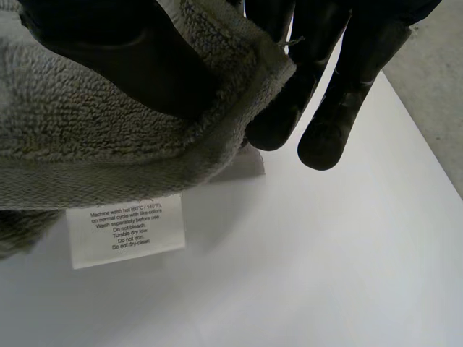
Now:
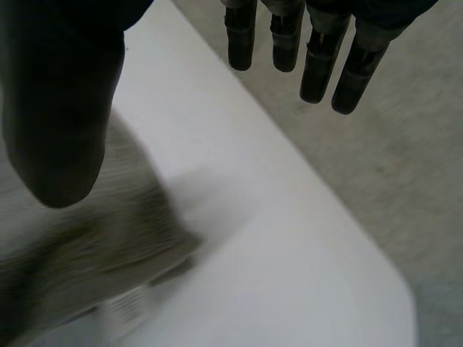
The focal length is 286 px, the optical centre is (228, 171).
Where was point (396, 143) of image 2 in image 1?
out of view
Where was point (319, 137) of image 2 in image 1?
[426, 73]
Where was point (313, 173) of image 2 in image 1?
[407, 117]
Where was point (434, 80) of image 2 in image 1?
out of view
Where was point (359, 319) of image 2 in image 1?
[432, 280]
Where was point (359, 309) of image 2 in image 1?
[434, 270]
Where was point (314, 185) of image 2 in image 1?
[406, 129]
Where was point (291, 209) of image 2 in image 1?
[375, 148]
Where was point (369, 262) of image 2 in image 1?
[456, 227]
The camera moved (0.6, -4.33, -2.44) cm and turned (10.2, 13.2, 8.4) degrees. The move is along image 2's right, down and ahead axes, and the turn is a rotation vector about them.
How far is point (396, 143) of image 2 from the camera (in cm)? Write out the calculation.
Match in image 1: out of view, so can't triangulate
Estimated depth ≈ 54.1 cm
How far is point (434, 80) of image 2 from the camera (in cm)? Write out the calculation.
Match in image 1: out of view, so can't triangulate
Estimated depth ≈ 48.8 cm
